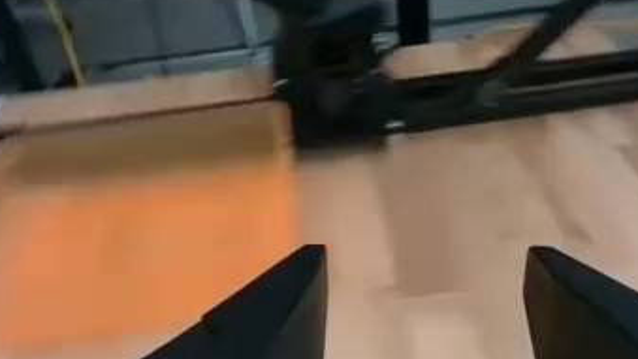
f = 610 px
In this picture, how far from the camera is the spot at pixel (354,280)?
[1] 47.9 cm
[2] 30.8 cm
1
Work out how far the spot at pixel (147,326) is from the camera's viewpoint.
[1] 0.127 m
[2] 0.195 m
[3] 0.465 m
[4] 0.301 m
3
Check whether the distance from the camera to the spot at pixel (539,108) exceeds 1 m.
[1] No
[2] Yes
1
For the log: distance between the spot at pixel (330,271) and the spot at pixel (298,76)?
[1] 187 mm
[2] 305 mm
1
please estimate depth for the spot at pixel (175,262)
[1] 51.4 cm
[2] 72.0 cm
1
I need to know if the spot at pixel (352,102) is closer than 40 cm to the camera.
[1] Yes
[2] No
2
